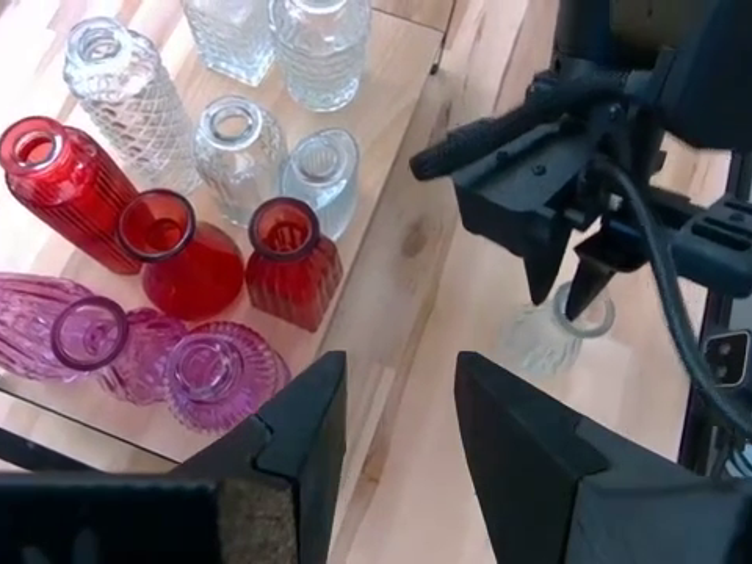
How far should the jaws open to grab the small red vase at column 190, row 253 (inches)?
I'd put it at 2.3 in.
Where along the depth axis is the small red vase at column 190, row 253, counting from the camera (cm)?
It's 30.2 cm away.
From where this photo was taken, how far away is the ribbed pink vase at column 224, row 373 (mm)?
237 mm or so.
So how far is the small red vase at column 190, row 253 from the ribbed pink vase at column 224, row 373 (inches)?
approx 3.8 in
